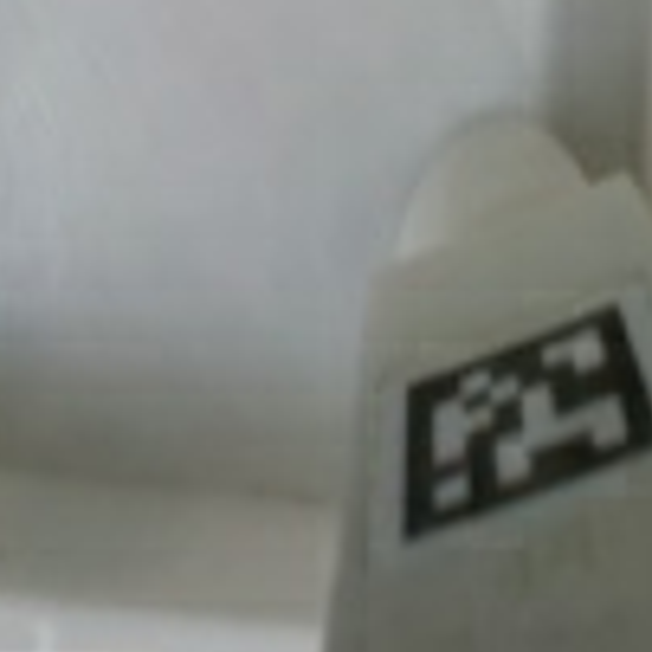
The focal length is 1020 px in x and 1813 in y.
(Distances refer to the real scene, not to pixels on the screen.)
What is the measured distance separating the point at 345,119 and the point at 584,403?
0.231ft

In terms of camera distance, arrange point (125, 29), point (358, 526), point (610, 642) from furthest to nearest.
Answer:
point (125, 29) → point (358, 526) → point (610, 642)

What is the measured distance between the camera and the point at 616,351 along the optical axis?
0.283 ft

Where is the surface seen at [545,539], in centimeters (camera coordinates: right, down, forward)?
(1.6, 0.9, 7.2)

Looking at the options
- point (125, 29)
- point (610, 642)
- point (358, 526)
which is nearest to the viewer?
point (610, 642)

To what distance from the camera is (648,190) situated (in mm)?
139

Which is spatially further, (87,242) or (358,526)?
(87,242)

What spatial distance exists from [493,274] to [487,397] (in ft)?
0.038

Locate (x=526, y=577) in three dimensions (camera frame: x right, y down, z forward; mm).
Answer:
(14, 10, 70)

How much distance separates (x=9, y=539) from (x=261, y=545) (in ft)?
0.112

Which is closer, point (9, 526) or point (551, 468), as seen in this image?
point (551, 468)

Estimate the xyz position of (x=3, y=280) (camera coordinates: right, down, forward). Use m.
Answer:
(-0.046, -0.004, 0.156)

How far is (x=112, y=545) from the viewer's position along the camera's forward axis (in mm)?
150

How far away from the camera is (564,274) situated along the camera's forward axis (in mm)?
97

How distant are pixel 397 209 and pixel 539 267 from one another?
52 millimetres

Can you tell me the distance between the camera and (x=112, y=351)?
15.6 cm

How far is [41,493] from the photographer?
15.8 centimetres

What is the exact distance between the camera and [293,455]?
15.6 centimetres

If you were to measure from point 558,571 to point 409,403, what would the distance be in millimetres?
27

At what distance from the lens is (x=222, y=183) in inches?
5.94

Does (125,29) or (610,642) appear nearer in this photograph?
(610,642)

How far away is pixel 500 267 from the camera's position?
10.1 cm

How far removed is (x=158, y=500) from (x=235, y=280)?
0.072ft
